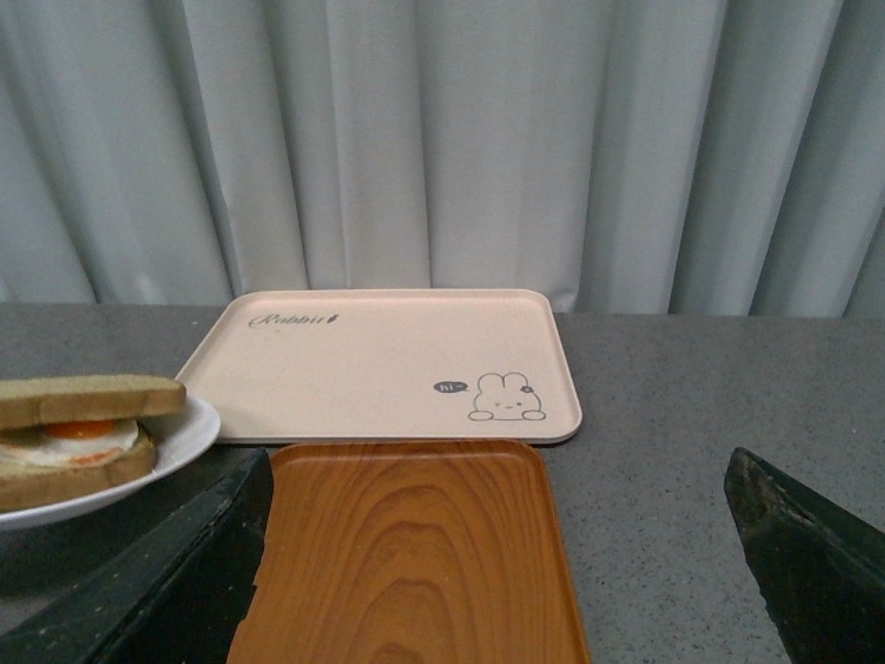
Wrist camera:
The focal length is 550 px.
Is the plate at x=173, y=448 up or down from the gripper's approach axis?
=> Move the gripper down.
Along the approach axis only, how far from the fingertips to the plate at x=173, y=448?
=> Approx. 24.0 centimetres.
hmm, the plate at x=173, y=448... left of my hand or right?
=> I'm going with left.
